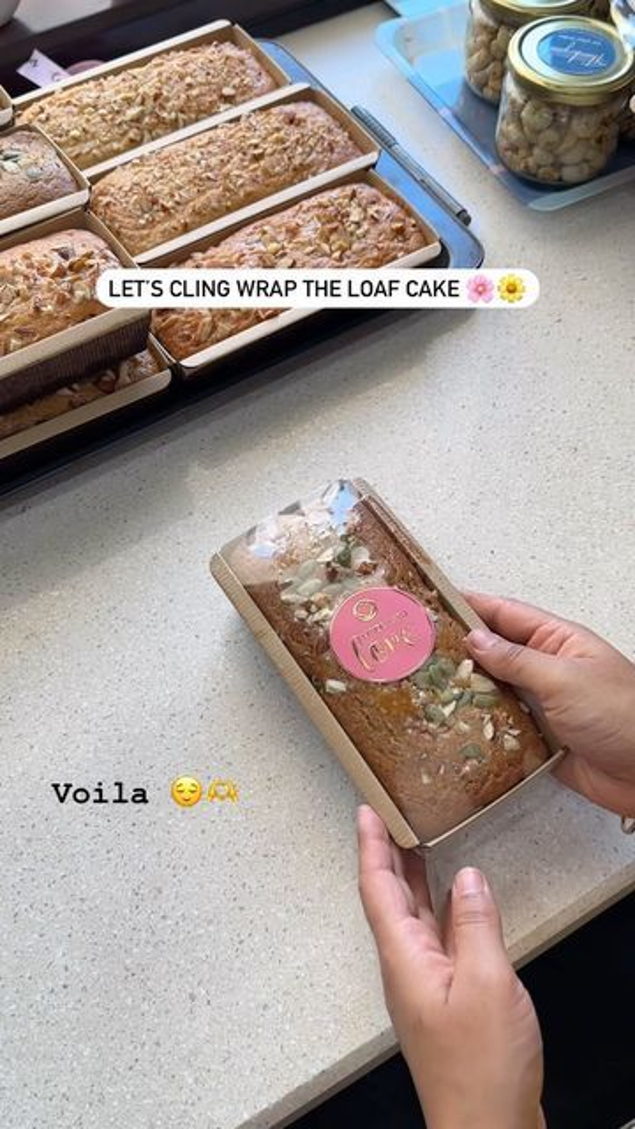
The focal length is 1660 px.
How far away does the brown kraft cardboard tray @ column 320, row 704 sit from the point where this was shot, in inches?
27.3
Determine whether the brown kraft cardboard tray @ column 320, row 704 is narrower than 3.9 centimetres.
no
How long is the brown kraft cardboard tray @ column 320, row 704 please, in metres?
0.155
